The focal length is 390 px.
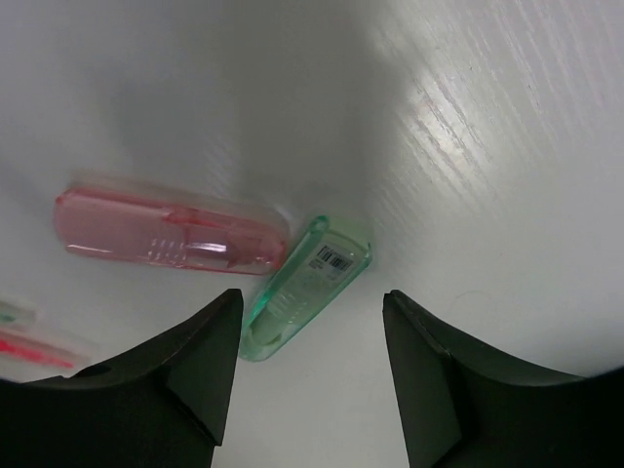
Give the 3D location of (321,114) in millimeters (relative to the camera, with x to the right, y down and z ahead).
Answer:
(1, -41, 127)

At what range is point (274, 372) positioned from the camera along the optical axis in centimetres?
20.0

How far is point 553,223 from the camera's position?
14.9 centimetres

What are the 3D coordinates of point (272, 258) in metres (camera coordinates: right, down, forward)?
(-0.019, 0.008, 0.155)

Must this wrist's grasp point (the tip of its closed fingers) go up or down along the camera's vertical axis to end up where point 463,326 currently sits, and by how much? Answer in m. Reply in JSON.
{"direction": "down", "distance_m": 0.020}

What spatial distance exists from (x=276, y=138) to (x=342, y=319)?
0.292 feet

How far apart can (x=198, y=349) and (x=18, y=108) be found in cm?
10.7

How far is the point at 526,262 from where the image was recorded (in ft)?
0.52

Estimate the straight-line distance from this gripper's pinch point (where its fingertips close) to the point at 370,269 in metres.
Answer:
0.03

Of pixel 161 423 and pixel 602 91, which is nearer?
pixel 161 423

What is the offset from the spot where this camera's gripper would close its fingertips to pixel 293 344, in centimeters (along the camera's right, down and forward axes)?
(-1.0, 3.0, 3.9)

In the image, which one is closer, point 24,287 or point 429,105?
point 429,105

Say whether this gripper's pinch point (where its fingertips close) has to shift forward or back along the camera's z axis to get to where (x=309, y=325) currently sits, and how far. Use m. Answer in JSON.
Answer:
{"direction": "forward", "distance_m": 0.031}

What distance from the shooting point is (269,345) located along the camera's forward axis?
0.17m

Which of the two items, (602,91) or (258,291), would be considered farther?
(258,291)

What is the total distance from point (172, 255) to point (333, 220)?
0.06 m

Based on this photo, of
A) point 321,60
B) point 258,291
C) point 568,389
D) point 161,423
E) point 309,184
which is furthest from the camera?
point 258,291

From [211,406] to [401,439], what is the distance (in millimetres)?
172

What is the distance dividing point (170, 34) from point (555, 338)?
0.676 feet

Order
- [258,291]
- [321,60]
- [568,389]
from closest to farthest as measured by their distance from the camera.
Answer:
[568,389]
[321,60]
[258,291]

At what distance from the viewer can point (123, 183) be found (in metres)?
0.14

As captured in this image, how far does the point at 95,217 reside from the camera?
140 millimetres

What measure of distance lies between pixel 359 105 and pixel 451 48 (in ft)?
0.11

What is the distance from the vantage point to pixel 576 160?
0.443 feet

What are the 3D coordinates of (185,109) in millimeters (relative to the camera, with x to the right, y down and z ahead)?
(-44, -43, 127)

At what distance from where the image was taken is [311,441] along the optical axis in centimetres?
23.5

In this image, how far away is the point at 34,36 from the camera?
0.378 ft
